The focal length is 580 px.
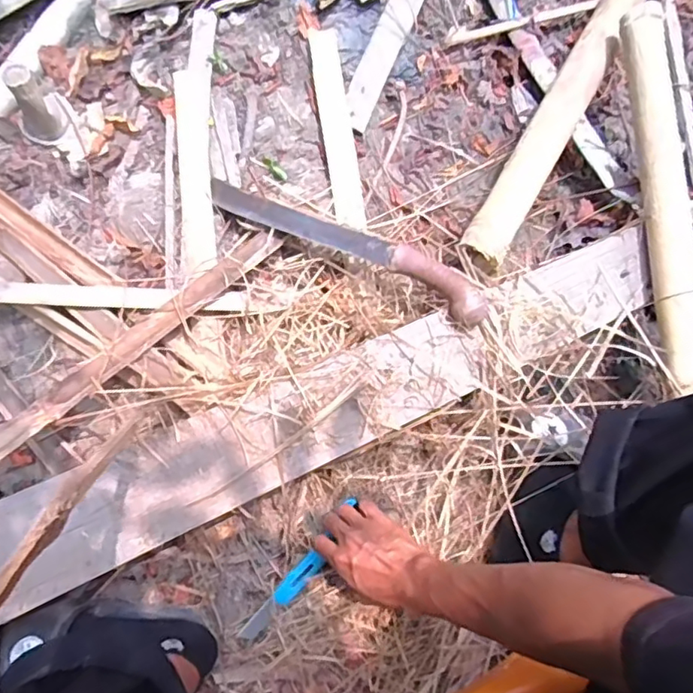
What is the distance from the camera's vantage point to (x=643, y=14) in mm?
744

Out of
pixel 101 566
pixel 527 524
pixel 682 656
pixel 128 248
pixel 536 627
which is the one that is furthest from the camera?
pixel 128 248

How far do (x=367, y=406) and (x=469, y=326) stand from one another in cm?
14.1

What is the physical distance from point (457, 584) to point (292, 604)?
0.845 ft

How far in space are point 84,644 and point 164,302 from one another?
0.395 m

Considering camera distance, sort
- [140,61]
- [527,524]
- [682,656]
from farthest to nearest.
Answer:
[140,61]
[527,524]
[682,656]

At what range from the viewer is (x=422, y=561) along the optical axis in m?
0.537

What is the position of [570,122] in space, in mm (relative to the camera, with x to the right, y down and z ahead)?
(296, -294, 771)

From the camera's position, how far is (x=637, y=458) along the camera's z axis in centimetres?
50.1

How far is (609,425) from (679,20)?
731 millimetres

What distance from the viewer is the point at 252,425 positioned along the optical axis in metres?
0.596

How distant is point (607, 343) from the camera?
2.135 ft

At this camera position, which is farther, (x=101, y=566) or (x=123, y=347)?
(x=123, y=347)

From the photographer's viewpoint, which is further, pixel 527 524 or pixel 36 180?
pixel 36 180

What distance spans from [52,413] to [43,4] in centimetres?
63.8

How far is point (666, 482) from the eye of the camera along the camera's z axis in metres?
0.466

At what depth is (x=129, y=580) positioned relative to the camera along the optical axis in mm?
668

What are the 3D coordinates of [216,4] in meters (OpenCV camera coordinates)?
(-0.192, -0.506, 0.867)

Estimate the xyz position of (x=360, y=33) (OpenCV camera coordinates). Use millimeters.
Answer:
(20, -454, 850)

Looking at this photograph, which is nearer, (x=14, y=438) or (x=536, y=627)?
(x=536, y=627)

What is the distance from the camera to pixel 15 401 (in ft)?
2.316

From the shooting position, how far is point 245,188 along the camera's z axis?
79.3 cm

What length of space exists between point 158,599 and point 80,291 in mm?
382
